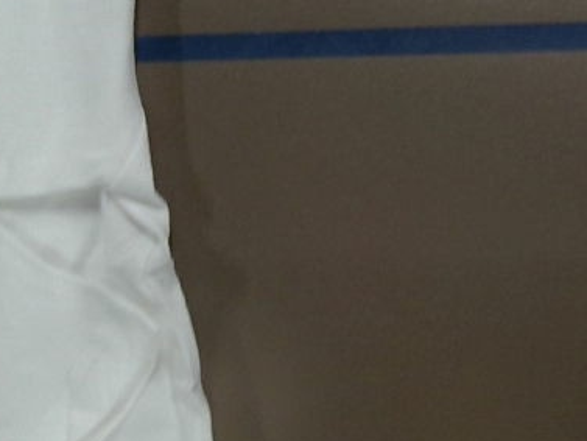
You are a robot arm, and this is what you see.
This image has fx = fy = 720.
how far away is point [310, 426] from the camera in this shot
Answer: ~25 centimeters
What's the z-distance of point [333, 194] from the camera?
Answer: ~26 centimeters
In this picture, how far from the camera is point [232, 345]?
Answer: ~26 centimeters
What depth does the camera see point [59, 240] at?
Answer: ~27 centimeters
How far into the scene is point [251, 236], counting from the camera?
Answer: ~26 centimeters
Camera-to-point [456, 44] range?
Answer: ~25 centimeters
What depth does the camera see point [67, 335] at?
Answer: ~27 centimeters
